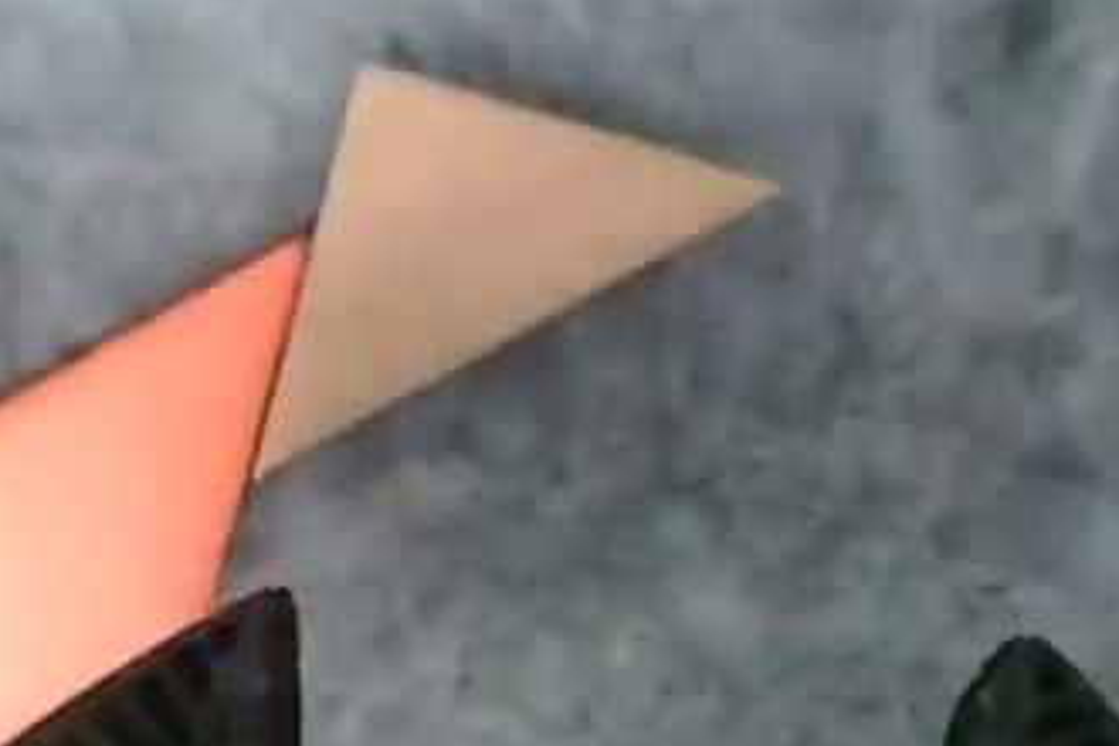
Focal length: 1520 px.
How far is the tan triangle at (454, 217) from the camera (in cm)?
12.2
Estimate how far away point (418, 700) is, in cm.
13.7
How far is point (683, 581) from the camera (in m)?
0.135
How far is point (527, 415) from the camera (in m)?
0.132
